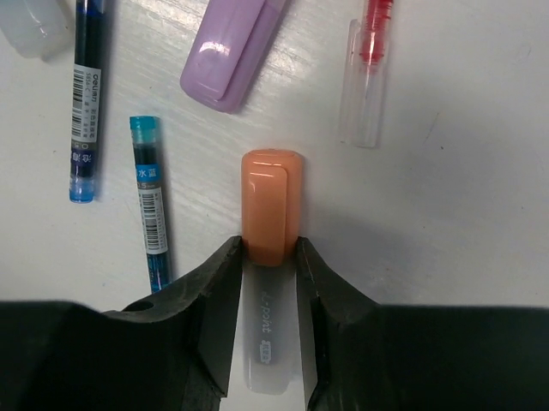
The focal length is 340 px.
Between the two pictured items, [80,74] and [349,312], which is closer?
[349,312]

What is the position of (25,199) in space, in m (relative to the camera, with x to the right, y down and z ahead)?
(-0.120, -0.001, 0.156)

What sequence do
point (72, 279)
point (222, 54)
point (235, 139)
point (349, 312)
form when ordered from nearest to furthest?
point (349, 312)
point (222, 54)
point (235, 139)
point (72, 279)

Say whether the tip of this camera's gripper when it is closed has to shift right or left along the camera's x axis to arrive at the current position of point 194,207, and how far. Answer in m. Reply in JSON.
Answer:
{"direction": "left", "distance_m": 0.033}

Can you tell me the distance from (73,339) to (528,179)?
0.154 metres

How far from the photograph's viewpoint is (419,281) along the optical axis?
0.148 meters

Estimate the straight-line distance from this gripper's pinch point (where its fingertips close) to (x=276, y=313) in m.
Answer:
0.032

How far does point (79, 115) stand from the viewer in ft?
0.440

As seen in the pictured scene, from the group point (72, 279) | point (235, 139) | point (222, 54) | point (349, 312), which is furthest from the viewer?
point (72, 279)

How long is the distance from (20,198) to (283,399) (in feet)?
0.539

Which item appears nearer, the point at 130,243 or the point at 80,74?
the point at 80,74

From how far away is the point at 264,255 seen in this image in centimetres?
13.8

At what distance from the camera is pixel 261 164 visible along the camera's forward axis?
0.415ft

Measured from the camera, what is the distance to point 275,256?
0.453 feet

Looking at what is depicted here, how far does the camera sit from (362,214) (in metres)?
0.141

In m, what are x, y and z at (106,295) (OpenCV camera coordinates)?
(-0.088, 0.047, 0.168)

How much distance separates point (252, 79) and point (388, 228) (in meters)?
0.082

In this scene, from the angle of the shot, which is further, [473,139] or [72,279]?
[72,279]

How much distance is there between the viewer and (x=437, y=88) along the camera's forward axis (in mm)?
124

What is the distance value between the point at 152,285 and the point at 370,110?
12.2cm

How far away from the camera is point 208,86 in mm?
121

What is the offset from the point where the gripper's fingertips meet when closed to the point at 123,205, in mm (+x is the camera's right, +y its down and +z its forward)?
(-66, -18, 3)

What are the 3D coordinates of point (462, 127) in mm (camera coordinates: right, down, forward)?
(69, -29, 127)

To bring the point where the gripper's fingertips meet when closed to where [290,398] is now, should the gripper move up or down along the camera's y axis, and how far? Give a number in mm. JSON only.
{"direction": "down", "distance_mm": 84}

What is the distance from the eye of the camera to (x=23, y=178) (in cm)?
15.3

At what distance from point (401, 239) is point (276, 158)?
0.064 metres

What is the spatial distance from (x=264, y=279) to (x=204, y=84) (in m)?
0.083
